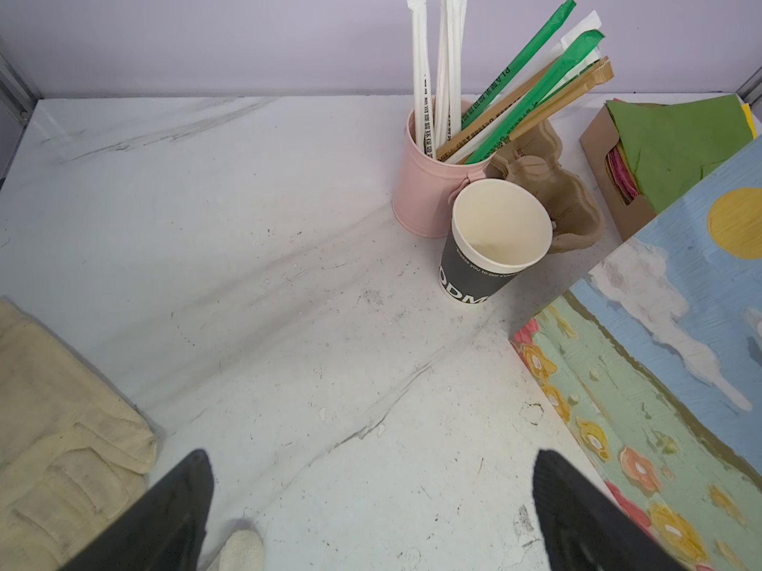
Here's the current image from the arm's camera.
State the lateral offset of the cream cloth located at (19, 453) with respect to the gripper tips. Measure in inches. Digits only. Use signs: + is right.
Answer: -11
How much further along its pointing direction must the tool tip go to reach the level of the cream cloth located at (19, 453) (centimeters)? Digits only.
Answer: 14
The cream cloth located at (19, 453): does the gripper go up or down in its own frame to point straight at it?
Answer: down
